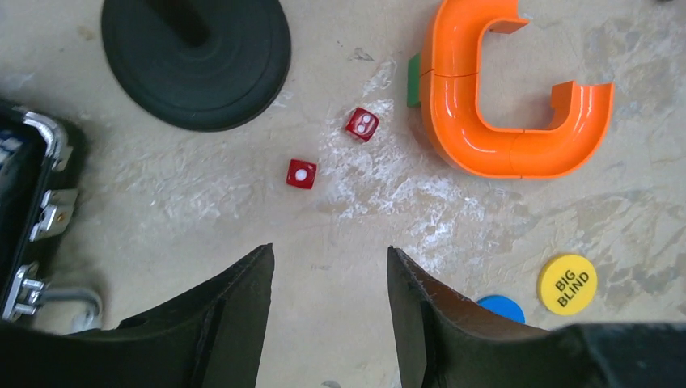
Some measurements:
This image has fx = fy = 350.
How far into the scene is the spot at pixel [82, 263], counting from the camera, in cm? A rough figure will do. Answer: approximately 22 centimetres
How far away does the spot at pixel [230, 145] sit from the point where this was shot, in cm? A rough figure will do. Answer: approximately 23 centimetres
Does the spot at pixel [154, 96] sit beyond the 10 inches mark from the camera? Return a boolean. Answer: false
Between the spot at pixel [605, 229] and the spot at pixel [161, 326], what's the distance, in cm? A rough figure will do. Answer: approximately 32 centimetres
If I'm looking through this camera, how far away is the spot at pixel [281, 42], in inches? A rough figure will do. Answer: approximately 8 inches
